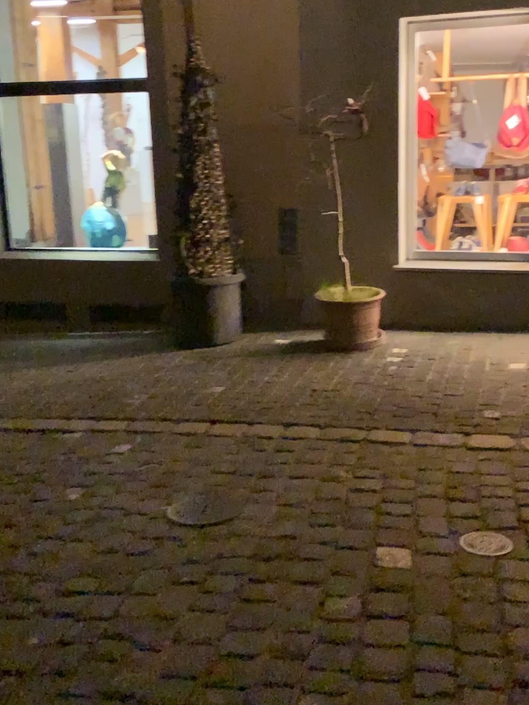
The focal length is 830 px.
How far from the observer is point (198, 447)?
4.19m

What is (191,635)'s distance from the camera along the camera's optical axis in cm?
252

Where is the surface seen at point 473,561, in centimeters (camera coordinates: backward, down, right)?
(-289, 72, 72)

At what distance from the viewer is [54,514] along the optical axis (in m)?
3.49

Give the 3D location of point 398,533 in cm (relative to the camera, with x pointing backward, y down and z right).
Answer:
(-313, 68, 50)

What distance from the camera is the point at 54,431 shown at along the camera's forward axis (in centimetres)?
458

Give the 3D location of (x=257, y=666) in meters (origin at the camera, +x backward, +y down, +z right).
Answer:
(-2.35, 0.86, -0.02)

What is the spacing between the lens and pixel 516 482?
3.53 metres

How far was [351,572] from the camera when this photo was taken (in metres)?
2.85

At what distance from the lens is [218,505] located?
11.4 feet

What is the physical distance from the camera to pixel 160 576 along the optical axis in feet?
9.50

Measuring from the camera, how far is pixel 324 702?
7.15 ft
